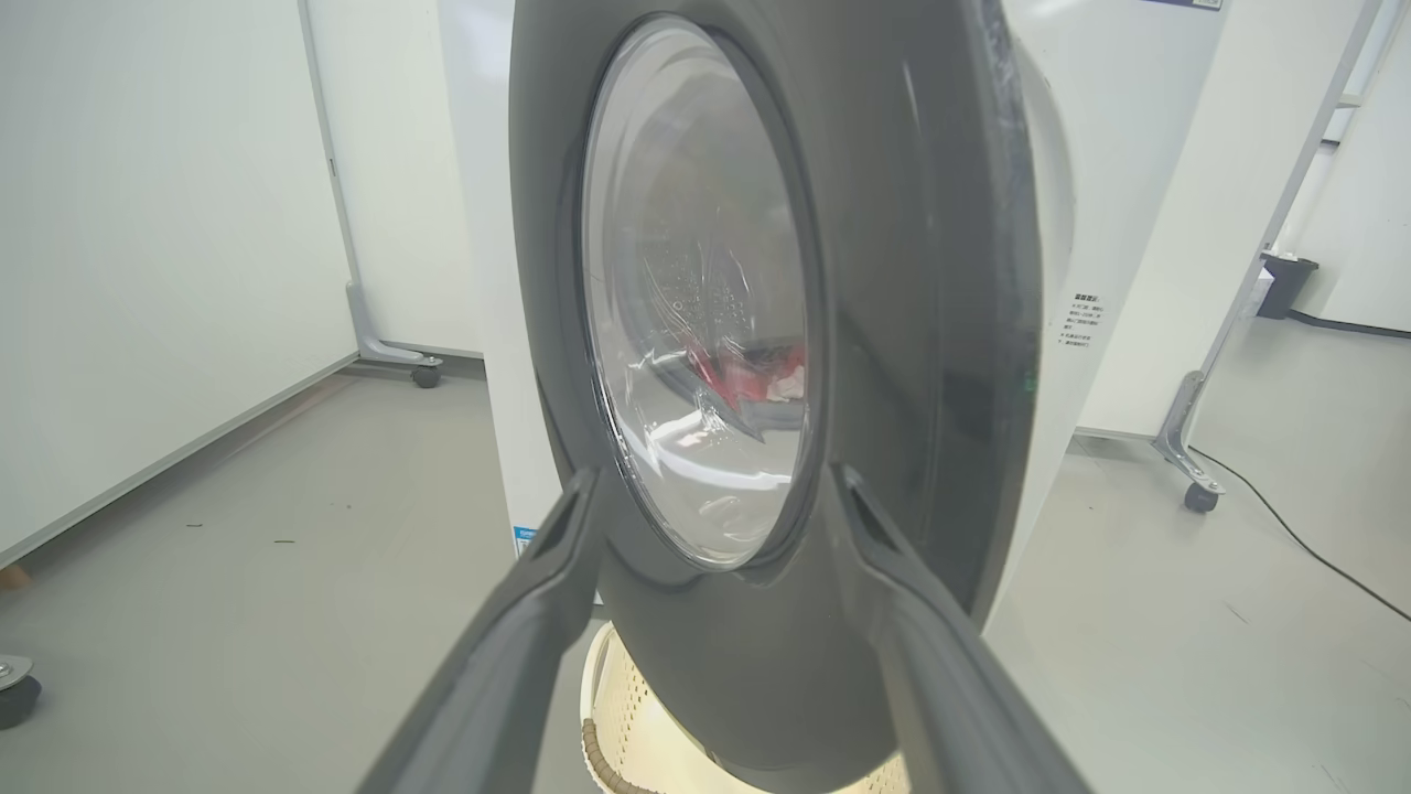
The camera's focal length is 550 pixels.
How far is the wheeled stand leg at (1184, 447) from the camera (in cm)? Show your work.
Physical span ≈ 21.7 cm
Endpoints: (1176, 396), (1196, 512)
Span in the image = √((1196 - 1176)² + (512 - 396)²) = 118 px
Depth = focal length · physical span / span in the image = 550 · 21.7 / 118 = 101.1 cm
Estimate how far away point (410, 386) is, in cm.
118.9
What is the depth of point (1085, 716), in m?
0.567
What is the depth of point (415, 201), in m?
1.013
